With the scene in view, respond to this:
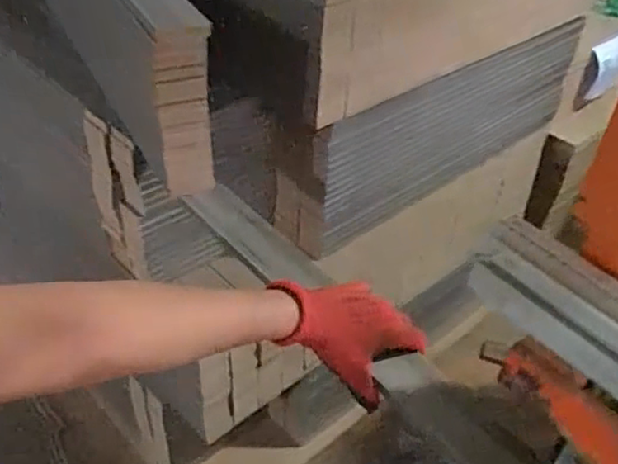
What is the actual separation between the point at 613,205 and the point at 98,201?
0.816 m

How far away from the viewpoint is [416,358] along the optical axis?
25.74 inches

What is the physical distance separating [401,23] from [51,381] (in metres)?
0.718

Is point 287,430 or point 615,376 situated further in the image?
point 287,430

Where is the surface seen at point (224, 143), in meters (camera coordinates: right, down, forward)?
(-0.140, -0.146, 1.093)

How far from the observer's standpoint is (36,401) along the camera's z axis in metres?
1.526

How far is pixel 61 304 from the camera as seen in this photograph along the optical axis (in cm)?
47.4

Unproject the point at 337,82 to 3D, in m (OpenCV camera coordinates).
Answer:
(0.042, -0.222, 0.989)

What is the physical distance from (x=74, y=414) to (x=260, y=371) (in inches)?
21.14

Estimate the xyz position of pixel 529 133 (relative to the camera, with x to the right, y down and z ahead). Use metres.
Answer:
(0.566, -0.253, 1.699)

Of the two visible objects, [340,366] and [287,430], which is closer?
[340,366]

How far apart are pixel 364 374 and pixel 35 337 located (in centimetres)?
31.9

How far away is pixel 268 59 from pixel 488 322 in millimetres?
559

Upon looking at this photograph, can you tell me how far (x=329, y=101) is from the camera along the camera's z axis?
3.302ft

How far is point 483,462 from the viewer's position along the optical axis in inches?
24.24

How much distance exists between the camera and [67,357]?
46.8 centimetres

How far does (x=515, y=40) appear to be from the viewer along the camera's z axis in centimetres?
129.4

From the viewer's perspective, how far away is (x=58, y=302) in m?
0.472

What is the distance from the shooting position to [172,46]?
29.79 inches

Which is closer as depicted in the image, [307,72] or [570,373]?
[570,373]

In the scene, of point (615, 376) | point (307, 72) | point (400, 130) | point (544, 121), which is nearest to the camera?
point (615, 376)

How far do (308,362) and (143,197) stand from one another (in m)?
0.502

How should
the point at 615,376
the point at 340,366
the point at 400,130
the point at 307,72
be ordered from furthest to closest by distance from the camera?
the point at 400,130 > the point at 307,72 > the point at 340,366 > the point at 615,376
